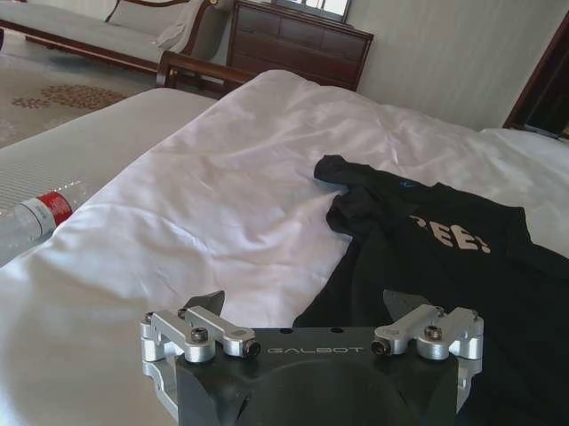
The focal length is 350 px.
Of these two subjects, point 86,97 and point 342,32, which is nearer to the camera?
point 86,97

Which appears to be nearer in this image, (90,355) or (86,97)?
(90,355)

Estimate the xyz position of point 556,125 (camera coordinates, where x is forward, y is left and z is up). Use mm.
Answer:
(3258, -2530, 864)

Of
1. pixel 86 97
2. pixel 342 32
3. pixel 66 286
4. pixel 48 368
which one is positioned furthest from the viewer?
pixel 342 32

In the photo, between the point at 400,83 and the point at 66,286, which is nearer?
the point at 66,286

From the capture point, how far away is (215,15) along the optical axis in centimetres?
273.4

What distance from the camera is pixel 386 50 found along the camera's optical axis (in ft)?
10.703

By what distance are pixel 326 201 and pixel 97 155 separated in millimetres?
666

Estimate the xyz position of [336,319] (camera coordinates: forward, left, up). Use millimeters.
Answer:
(350, -50, -102)

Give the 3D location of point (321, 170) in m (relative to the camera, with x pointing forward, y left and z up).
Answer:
(0.654, -0.065, 0.087)

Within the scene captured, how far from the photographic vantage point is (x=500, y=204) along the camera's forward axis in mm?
730

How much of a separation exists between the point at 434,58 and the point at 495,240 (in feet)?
10.610

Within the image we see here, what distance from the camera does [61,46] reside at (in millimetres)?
2879

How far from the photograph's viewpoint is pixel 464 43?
10.408ft

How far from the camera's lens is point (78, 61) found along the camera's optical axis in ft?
10.641

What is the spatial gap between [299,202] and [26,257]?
1.161 feet

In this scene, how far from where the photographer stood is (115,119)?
3.752 ft

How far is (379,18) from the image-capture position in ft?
10.328

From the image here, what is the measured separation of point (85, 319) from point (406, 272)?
356 mm

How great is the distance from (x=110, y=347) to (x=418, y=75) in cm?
368.5

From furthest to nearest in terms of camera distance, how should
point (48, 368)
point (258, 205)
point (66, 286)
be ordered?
point (258, 205)
point (66, 286)
point (48, 368)

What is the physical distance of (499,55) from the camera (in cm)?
318.4

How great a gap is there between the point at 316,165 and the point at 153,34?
10.753 ft
